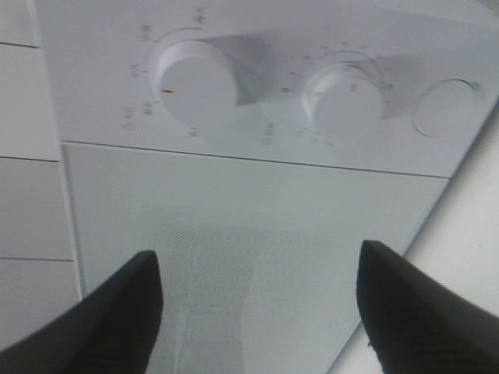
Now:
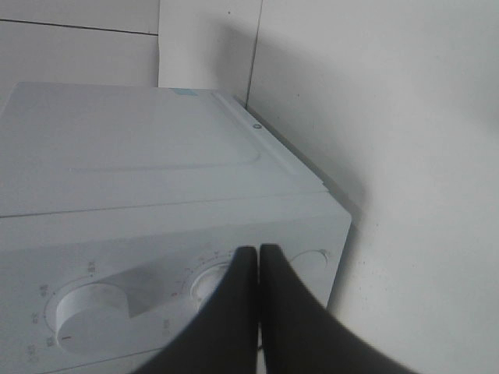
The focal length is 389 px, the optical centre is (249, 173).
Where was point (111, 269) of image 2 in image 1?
[221, 28]
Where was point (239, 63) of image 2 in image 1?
out of view
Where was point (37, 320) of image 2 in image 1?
[136, 74]
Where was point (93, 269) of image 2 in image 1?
[202, 20]
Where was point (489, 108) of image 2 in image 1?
out of view
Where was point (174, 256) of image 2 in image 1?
[294, 32]
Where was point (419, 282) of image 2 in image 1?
out of view
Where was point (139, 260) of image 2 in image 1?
[255, 24]
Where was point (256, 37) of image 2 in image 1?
out of view
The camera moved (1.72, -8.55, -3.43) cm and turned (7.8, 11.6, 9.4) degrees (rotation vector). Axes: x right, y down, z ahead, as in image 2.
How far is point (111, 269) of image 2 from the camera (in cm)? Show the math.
Same point in image 1: (221, 28)
Lens distortion: small
Without the rotation = (221, 28) rotated by (-7.8, -11.6, -9.4) degrees = (123, 94)
Shift in y = 94 - 269 = -175 px
Pixels from centre = 94 - 173 = -79 px
Depth = (focal length · move down - pixels from centre · move ahead) / shift = (389 · (-8.55) - (-79) · (-3.43)) / (-175) = (-3325.95 - 270.97) / (-175) = -3596.92 / (-175) = 20.6 cm
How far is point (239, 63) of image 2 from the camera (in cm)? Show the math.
Same point in image 1: out of view, so can't triangulate
Estimated depth ≈ 45.2 cm
